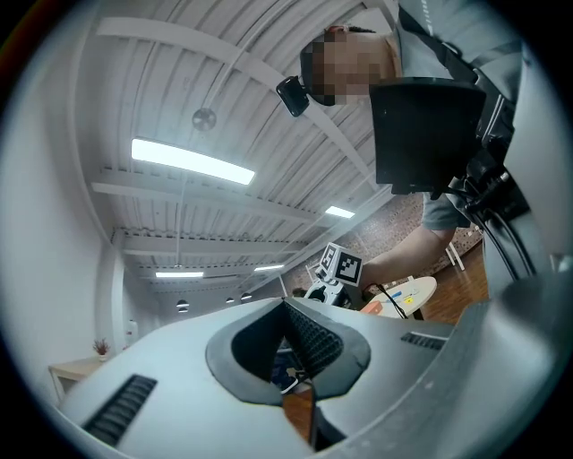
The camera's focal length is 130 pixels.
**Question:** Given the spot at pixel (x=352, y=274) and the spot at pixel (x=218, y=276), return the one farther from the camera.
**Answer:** spot at pixel (x=218, y=276)

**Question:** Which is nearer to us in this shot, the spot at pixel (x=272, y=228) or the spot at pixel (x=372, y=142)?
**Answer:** spot at pixel (x=372, y=142)

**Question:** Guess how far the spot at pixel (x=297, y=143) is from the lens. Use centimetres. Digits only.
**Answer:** 174

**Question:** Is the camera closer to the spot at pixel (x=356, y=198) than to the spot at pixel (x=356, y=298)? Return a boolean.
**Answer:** false

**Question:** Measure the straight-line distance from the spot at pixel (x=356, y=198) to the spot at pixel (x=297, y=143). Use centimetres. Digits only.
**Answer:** 239

